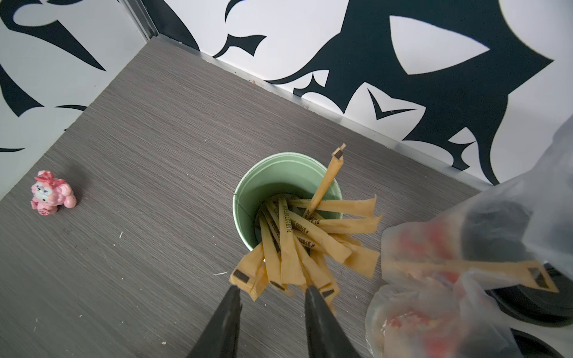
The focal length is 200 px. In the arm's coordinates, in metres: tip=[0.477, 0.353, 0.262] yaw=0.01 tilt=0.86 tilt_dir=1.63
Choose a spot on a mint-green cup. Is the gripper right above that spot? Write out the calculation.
Mint-green cup: pixel (287, 173)
Going straight down, the gripper lands at: (279, 288)
Offset right in the image ≈ 0.006 m
Offset up in the image ≈ 0.110 m
Image right, in the arm's axes = (cos(yaw), sin(yaw)) = (cos(0.01), sin(0.01)) = (1.000, 0.010)
Image up, in the arm's axes = (-sin(yaw), cos(yaw)) = (-0.010, 1.000)
Move = offset right · image right + offset up · image up = 0.006 · (1.000, 0.010) + 0.110 · (-0.010, 1.000) = (0.005, 0.110) m
Target = tip + move = (0.477, 0.353) + (0.005, 0.110) = (0.482, 0.463) m
Distance to move = √(0.005² + 0.110²) = 0.110 m
Lined up (within 0.02 m)? 0.110 ≥ 0.02, so no
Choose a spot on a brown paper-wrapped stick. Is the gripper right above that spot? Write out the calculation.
Brown paper-wrapped stick: pixel (337, 160)
Going straight down, the gripper lands at: (279, 288)
Offset right in the image ≈ 0.048 m
Offset up in the image ≈ 0.092 m
Image right, in the arm's axes = (cos(yaw), sin(yaw)) = (cos(0.01), sin(0.01)) = (1.000, 0.010)
Image up, in the arm's axes = (-sin(yaw), cos(yaw)) = (-0.010, 1.000)
Move = offset right · image right + offset up · image up = 0.048 · (1.000, 0.010) + 0.092 · (-0.010, 1.000) = (0.047, 0.092) m
Target = tip + move = (0.477, 0.353) + (0.047, 0.092) = (0.524, 0.445) m
Distance to move = √(0.047² + 0.092²) = 0.103 m
Lined up (within 0.02 m)? 0.103 ≥ 0.02, so no
